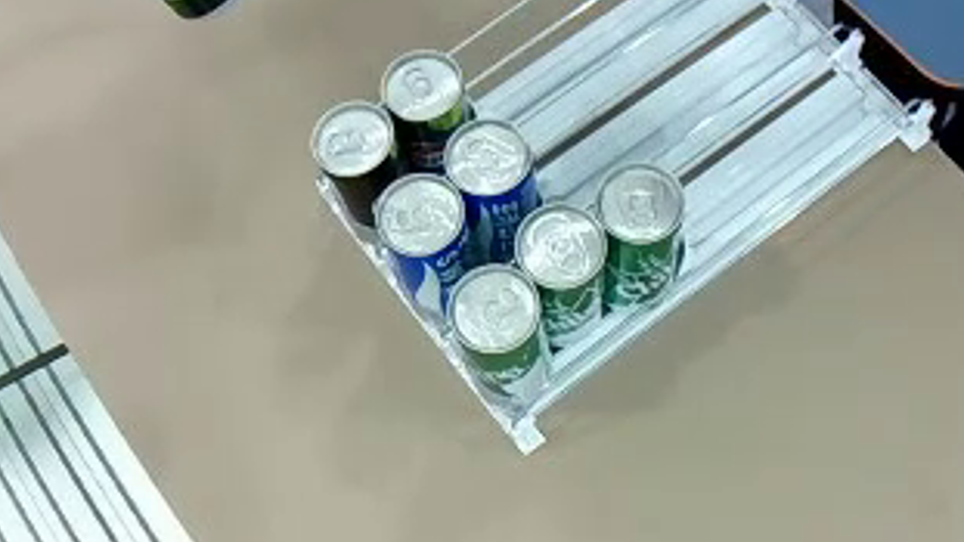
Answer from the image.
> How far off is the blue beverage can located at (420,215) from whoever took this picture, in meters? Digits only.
0.634
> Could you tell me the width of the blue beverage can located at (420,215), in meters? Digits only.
0.047
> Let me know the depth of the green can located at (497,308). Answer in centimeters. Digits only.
61.8
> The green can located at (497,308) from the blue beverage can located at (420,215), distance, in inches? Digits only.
2.9
